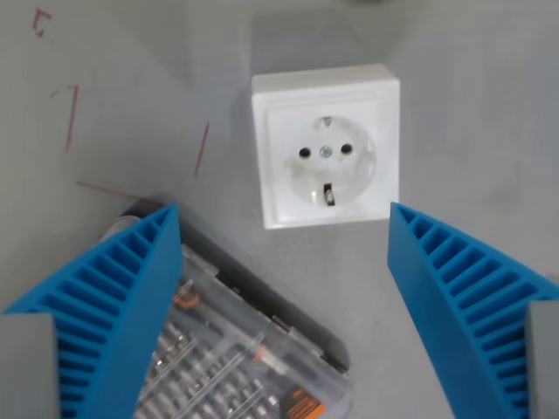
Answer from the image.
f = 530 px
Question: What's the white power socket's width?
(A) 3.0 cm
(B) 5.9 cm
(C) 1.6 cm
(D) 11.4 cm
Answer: B

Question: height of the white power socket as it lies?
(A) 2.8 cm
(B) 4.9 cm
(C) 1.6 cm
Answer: B

